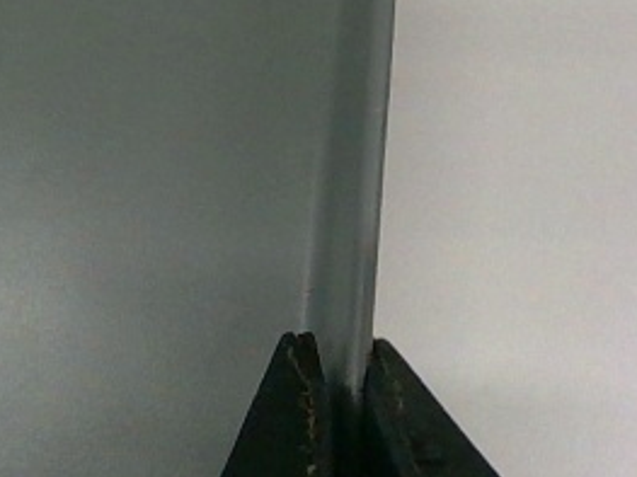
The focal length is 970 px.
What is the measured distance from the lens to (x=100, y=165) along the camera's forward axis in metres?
0.119

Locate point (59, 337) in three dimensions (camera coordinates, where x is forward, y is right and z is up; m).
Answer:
(0.114, -0.031, -0.012)

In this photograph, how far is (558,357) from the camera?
0.800 feet

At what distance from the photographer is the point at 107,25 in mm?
124

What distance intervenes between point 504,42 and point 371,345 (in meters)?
0.201

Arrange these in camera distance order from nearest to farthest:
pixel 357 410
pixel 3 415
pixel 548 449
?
pixel 357 410 → pixel 3 415 → pixel 548 449

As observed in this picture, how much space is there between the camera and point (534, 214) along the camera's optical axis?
0.258 meters

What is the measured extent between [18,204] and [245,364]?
35mm

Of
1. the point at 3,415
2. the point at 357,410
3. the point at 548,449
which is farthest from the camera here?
the point at 548,449

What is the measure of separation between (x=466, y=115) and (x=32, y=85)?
0.168 meters

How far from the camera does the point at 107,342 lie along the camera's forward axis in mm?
113

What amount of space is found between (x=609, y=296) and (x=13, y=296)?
0.558 ft

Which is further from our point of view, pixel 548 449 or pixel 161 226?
pixel 548 449

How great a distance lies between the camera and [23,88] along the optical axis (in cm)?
12.3

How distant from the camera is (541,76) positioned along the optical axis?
0.273 metres

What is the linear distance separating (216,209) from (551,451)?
14.6 centimetres

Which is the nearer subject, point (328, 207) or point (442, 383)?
point (328, 207)

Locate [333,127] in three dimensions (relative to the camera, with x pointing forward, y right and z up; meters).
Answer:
(0.120, 0.002, 0.014)

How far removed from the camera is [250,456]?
80 mm

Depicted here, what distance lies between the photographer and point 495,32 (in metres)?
0.280

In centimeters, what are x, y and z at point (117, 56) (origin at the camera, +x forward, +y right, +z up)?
(12.3, -2.6, 2.4)

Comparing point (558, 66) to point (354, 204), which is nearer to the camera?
point (354, 204)

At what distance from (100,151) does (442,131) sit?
164 millimetres
